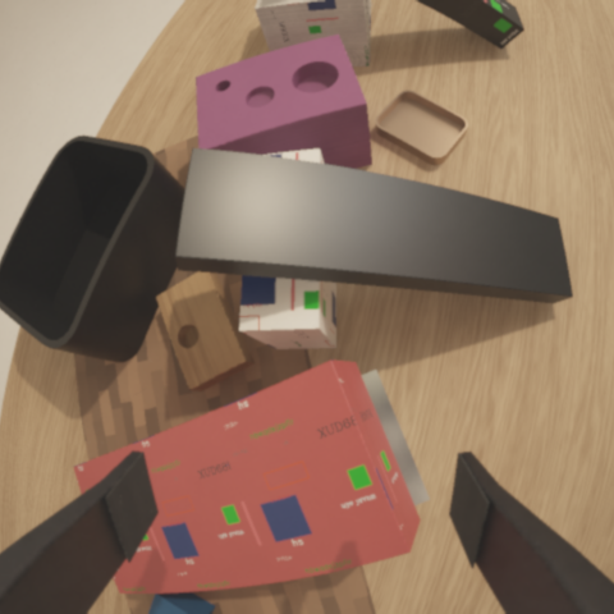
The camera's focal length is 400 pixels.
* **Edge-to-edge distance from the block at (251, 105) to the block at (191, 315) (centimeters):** 6
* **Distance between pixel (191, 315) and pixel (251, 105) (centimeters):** 16
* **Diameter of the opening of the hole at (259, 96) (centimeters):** 2
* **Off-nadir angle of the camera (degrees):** 18
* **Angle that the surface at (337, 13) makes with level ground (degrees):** 90
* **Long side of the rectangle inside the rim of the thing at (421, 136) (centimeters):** 7
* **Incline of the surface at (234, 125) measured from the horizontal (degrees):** 0
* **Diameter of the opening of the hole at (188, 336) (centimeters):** 2
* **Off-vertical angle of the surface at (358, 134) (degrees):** 0
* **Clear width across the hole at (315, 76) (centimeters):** 3
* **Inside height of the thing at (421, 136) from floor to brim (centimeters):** 1
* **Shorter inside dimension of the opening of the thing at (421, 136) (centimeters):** 5
